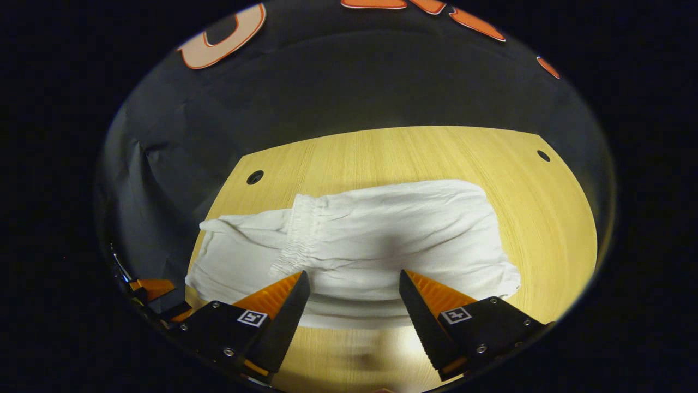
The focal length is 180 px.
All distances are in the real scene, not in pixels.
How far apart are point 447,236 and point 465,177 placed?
0.180m

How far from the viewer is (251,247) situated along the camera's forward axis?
26.2cm

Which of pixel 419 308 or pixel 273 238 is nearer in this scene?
pixel 419 308

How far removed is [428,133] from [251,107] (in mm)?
481

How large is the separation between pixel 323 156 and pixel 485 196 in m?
0.377

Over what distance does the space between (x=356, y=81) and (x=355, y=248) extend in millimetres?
376

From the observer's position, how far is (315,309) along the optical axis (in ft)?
0.546

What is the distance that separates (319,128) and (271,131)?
146 mm

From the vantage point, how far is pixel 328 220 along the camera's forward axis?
0.249 m

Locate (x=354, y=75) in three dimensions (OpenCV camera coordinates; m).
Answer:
(0.010, -0.306, 0.283)

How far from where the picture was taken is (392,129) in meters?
0.444

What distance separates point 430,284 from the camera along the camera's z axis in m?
0.115

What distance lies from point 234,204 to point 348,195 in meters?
0.318

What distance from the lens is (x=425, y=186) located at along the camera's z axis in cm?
25.1

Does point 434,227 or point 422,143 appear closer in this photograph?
point 434,227

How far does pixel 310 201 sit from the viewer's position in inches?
10.24

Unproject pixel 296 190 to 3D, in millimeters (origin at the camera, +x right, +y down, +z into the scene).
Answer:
(-116, -26, 364)

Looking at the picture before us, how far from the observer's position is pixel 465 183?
9.73 inches

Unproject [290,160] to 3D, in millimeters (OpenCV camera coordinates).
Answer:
(-164, -128, 451)

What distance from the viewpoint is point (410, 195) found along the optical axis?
253 mm

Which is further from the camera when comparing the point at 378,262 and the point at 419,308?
the point at 378,262

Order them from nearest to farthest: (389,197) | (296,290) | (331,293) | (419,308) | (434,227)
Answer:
(419,308) < (296,290) < (331,293) < (434,227) < (389,197)

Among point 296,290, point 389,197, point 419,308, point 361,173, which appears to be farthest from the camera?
point 361,173
